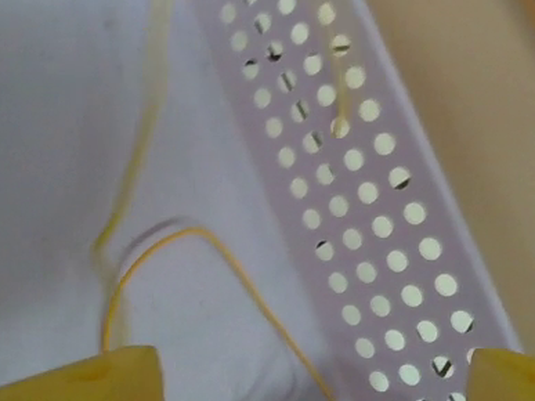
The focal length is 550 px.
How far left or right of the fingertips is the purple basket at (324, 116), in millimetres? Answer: 6mm to the right.
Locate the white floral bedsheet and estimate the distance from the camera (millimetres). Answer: Can't see any white floral bedsheet.
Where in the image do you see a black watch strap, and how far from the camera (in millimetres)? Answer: Not in view.
